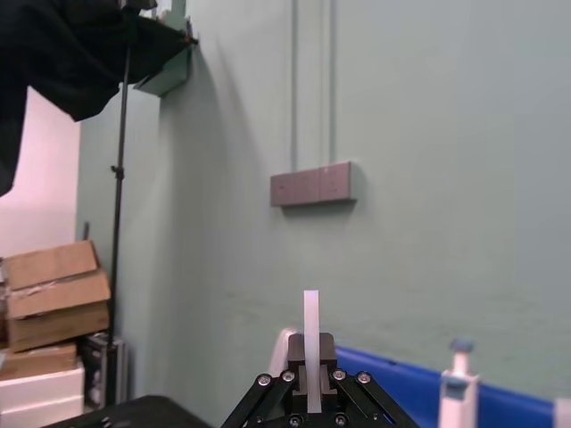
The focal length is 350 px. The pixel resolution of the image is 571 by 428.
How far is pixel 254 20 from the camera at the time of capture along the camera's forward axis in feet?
3.703

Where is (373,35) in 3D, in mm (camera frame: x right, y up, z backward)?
(197, 432, -815)

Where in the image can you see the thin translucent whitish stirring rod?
(311,308)

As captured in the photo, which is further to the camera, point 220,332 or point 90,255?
point 90,255

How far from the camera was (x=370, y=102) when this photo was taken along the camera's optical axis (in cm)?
81.2

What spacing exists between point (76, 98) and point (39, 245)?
1605mm

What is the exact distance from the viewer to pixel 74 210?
2.403 m

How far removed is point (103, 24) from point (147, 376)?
4.472 ft

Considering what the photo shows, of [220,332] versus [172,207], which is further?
[172,207]

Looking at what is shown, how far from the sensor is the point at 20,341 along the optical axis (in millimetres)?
1532

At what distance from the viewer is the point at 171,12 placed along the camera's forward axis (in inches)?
52.98

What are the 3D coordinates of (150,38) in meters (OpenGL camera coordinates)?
(-0.475, 0.621, -1.194)

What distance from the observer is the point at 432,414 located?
11.89 inches

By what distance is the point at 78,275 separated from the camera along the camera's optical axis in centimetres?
166.6

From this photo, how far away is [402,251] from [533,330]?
26.0 cm

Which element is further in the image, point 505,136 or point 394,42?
point 394,42

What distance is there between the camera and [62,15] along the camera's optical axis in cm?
100.7

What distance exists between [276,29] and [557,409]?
109.5cm
